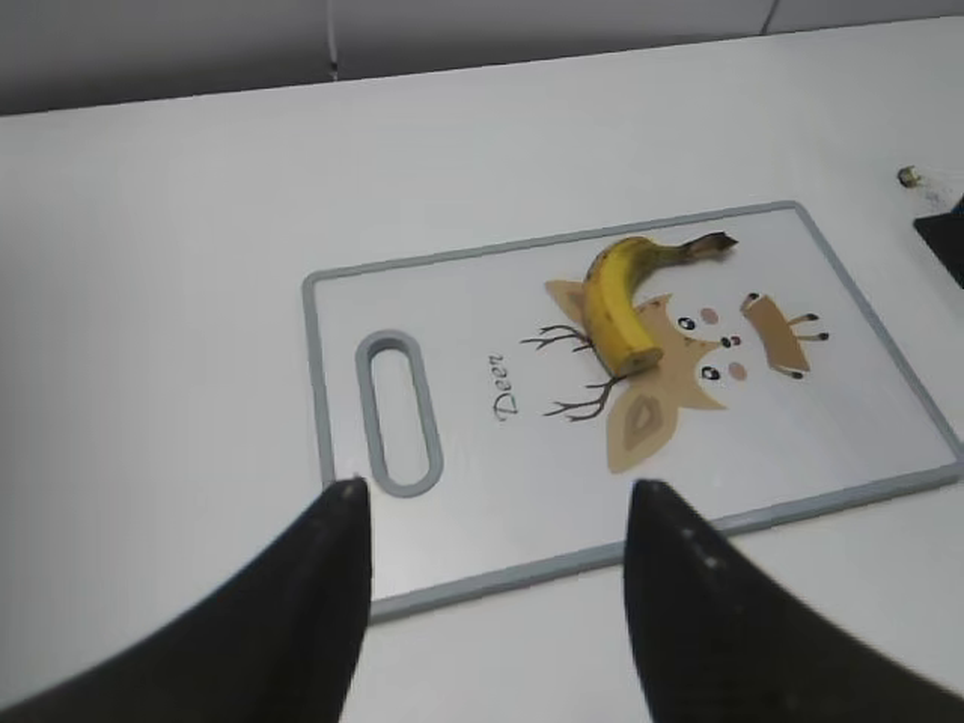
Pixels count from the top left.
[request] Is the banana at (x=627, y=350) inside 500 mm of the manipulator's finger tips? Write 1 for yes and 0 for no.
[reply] 1
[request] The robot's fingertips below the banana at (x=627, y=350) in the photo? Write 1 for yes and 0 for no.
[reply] 1
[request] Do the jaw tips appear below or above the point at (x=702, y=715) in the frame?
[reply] above
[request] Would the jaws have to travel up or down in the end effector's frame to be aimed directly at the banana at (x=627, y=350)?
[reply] down
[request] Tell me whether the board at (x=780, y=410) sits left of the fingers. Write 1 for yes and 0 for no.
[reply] 0
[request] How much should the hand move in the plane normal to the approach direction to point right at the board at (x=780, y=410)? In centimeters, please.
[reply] 17.5 to the right, 12.6 down
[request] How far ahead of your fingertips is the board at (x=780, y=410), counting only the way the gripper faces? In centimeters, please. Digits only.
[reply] 30.5
